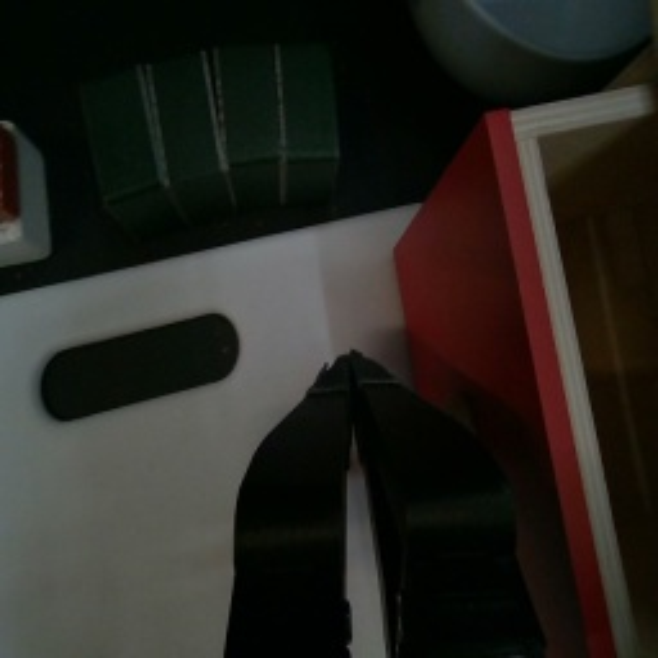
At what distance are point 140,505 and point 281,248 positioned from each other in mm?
105

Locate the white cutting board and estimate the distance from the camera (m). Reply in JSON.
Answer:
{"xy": [232, 299], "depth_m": 0.184}

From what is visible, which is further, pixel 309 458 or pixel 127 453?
pixel 127 453

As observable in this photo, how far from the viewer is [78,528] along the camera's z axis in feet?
0.553

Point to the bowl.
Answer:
(528, 26)

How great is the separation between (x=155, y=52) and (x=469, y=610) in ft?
0.694

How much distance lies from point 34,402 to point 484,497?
0.182m

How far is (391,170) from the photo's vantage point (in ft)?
0.653

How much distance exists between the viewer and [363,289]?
0.630 feet

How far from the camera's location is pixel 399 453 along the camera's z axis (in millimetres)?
82

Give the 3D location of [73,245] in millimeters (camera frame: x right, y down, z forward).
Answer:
(-113, -28, 178)

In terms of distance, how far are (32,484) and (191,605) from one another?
77mm

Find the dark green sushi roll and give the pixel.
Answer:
(222, 116)

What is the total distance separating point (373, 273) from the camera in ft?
0.634

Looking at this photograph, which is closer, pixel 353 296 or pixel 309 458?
pixel 309 458

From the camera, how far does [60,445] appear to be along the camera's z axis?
0.560 ft

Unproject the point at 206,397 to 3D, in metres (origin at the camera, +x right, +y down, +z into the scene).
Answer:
(-0.053, 0.022, 0.179)

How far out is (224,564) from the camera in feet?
0.568

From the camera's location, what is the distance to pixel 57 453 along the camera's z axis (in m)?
0.170
